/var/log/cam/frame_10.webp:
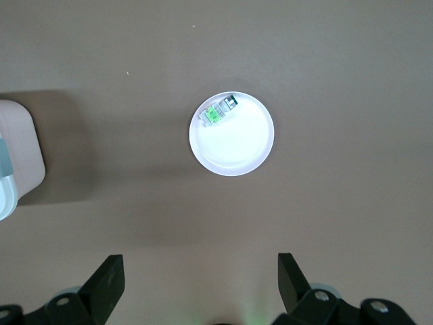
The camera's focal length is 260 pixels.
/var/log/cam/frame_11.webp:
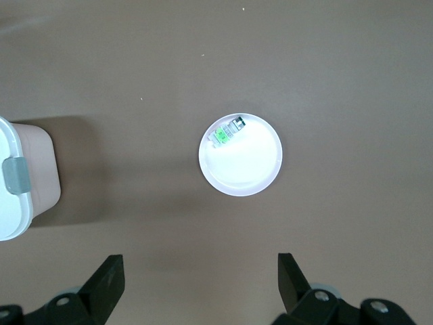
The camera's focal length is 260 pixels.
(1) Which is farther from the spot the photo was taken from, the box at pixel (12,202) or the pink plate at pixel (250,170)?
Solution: The pink plate.
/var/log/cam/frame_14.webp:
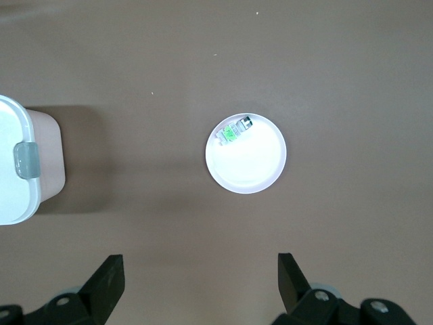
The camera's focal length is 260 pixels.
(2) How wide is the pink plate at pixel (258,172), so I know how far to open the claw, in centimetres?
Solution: 18.8 cm.
